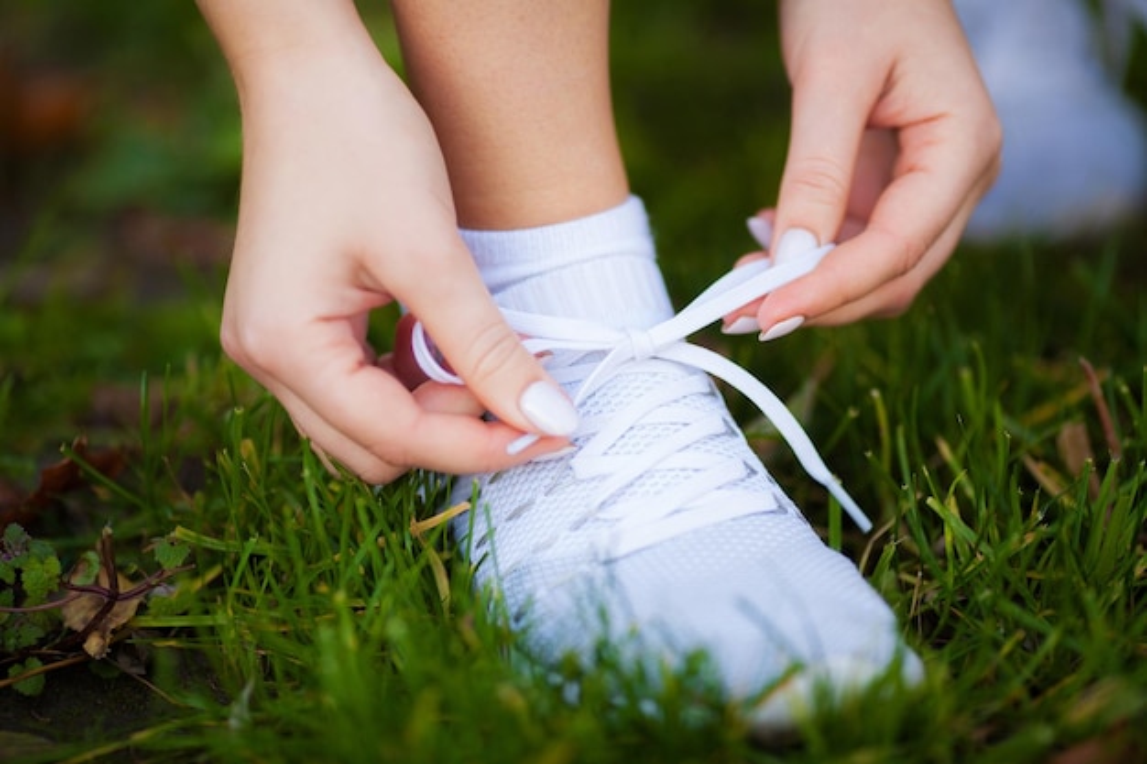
depth reading for the spot at (215, 579) (cm) = 70
the white ankle sock at (578, 268) to the shoelace bow at (688, 356) straight line (cm) = 5
distance camera to the spot at (825, 17) (cm) = 73
depth at the white ankle sock at (578, 268) (cm) = 70
the white sneaker at (677, 523) camera range (cm) = 65
depth to the shoelace bow at (688, 356) (cm) = 69
the spot at (215, 579) to the white sneaker at (677, 523) straight line (cm) = 18
